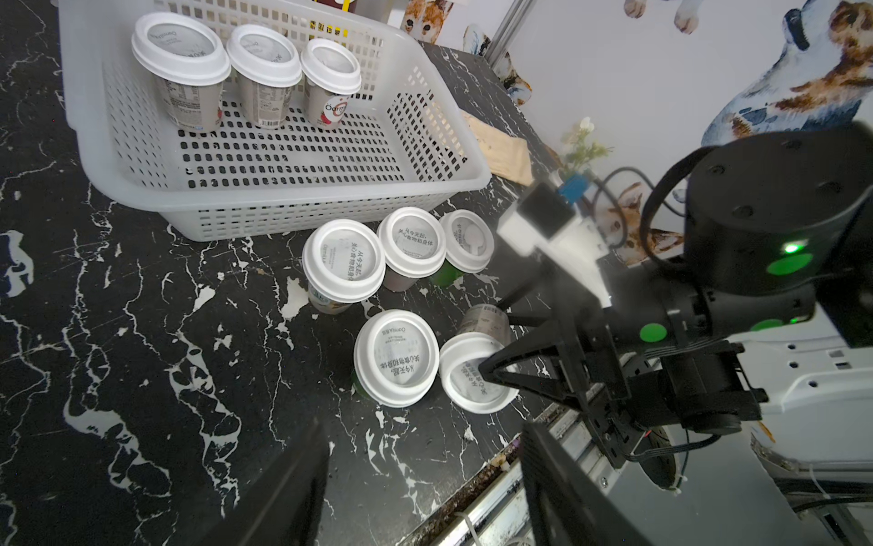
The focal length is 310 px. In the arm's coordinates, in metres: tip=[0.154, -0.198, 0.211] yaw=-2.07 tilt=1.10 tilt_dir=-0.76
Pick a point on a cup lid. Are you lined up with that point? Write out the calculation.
Cup lid: at (332, 67)
Where the gripper would land if lowered vertically: (312, 461)
Gap right in the picture ≈ -0.063 m, after correcting for the viewing angle (in raw pixels, the point is right of the landing spot)
Gap up in the picture ≈ 0.380 m
Picture right, in the arm's axes = (cos(yaw), sin(yaw)) = (cos(-2.07), sin(-2.07)) = (-0.479, -0.878)
Picture up, in the arm's axes = (-sin(yaw), cos(yaw)) = (0.878, -0.479)
Move = gap right * picture right + gap up * picture up = -0.063 * (-0.479, -0.878) + 0.380 * (0.878, -0.479) = (0.364, -0.127) m
Target = tip + move = (0.154, -0.198) + (0.364, -0.127) = (0.518, -0.325) m
Distance to move = sqrt(0.364^2 + (-0.127)^2) = 0.386 m
Lined up (within 0.02 m)? 0.386 >= 0.02, so no
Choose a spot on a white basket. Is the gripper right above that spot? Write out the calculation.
White basket: at (238, 180)
Where the gripper would land if lowered vertically: (312, 461)
Gap right in the picture ≈ -0.123 m
Gap up in the picture ≈ 0.240 m
Picture right, in the arm's axes = (cos(yaw), sin(yaw)) = (cos(-2.07), sin(-2.07)) = (-0.479, -0.878)
Picture up, in the arm's axes = (-sin(yaw), cos(yaw)) = (0.878, -0.479)
Move = gap right * picture right + gap up * picture up = -0.123 * (-0.479, -0.878) + 0.240 * (0.878, -0.479) = (0.270, -0.007) m
Target = tip + move = (0.154, -0.198) + (0.270, -0.007) = (0.424, -0.205) m
Distance to move = sqrt(0.270^2 + (-0.007)^2) = 0.270 m
Lined up (within 0.02 m)? 0.270 >= 0.02, so no
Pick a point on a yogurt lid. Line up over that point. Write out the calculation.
Yogurt lid: at (177, 48)
Where the gripper would land if lowered vertically: (312, 461)
Gap right in the picture ≈ -0.190 m
Gap up in the picture ≈ 0.300 m
Picture right, in the arm's axes = (cos(yaw), sin(yaw)) = (cos(-2.07), sin(-2.07)) = (-0.479, -0.878)
Picture up, in the arm's axes = (-sin(yaw), cos(yaw)) = (0.878, -0.479)
Move = gap right * picture right + gap up * picture up = -0.190 * (-0.479, -0.878) + 0.300 * (0.878, -0.479) = (0.354, 0.023) m
Target = tip + move = (0.154, -0.198) + (0.354, 0.023) = (0.508, -0.175) m
Distance to move = sqrt(0.354^2 + 0.023^2) = 0.355 m
Already lined up (within 0.02 m)? 0.355 >= 0.02, so no
